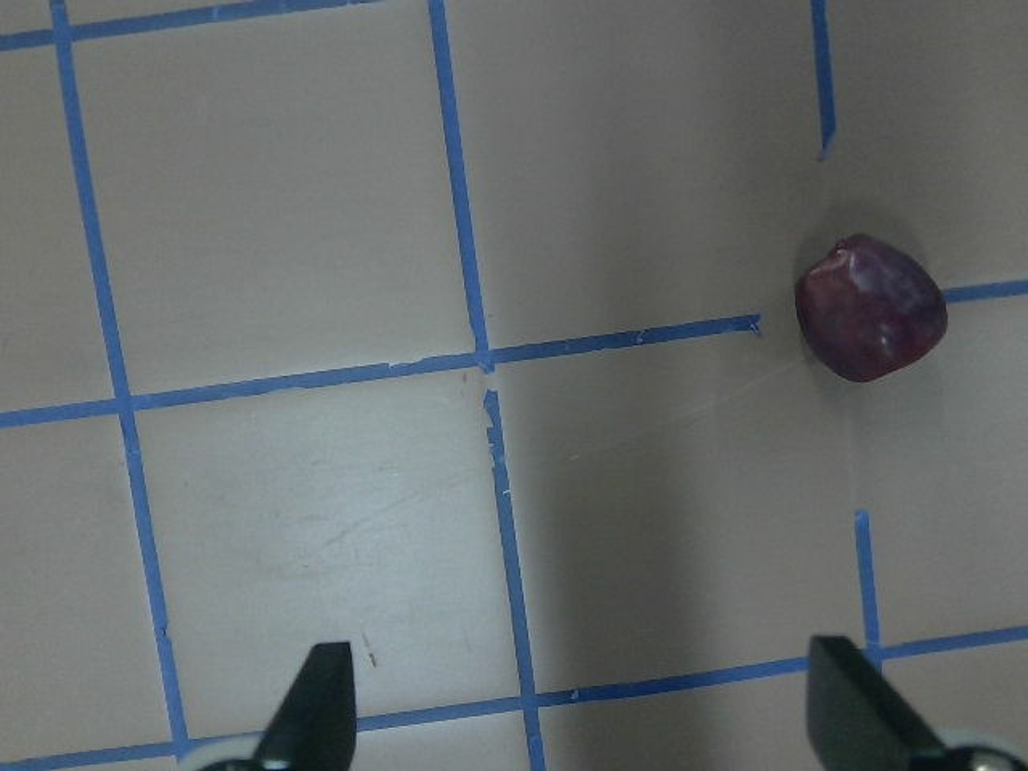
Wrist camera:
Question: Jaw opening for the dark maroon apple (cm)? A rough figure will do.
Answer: About 8 centimetres across.

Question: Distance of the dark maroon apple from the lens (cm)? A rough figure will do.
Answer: Maybe 44 centimetres.

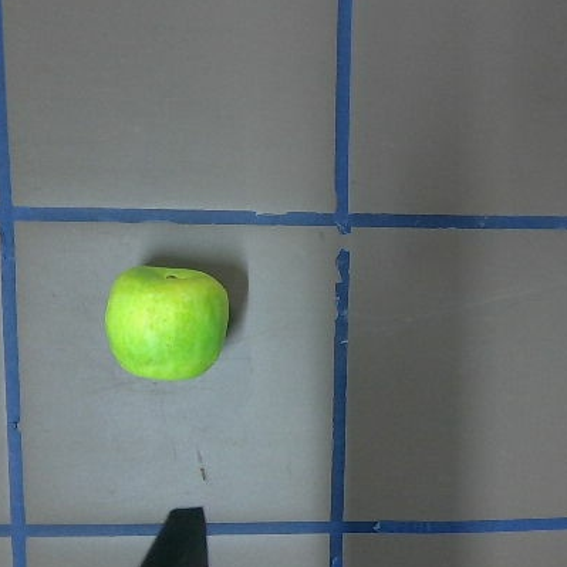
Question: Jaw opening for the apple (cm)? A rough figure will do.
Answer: About 8 centimetres across.

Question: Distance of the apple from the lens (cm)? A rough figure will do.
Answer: Maybe 41 centimetres.

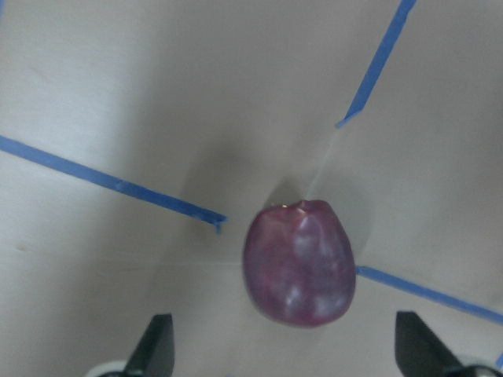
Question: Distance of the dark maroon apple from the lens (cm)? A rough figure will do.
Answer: Maybe 25 centimetres.

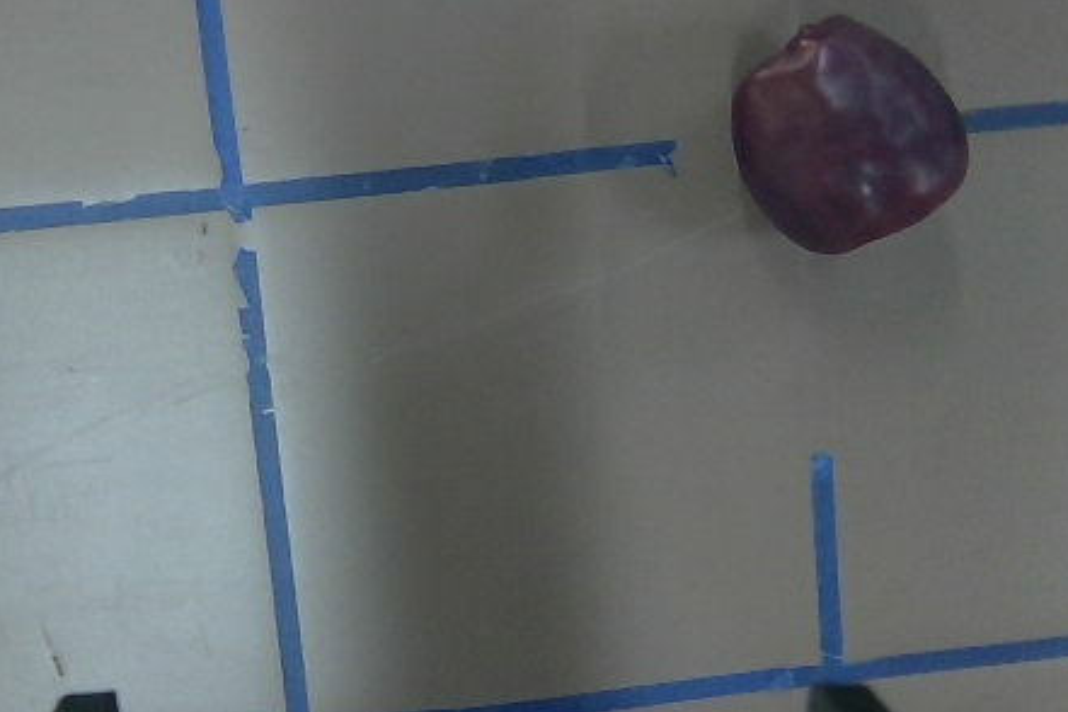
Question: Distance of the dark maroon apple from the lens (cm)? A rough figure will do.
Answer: Maybe 41 centimetres.

